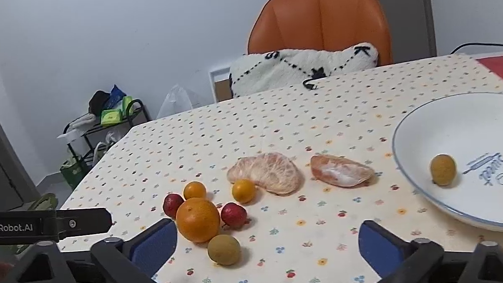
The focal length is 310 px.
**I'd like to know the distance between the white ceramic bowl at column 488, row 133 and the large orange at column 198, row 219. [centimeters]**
30.7 cm

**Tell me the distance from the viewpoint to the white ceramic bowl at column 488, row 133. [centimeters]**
27.4 cm

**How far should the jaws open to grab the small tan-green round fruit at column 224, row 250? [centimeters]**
2.7 cm

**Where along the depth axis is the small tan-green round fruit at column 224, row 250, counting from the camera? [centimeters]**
23.9 cm

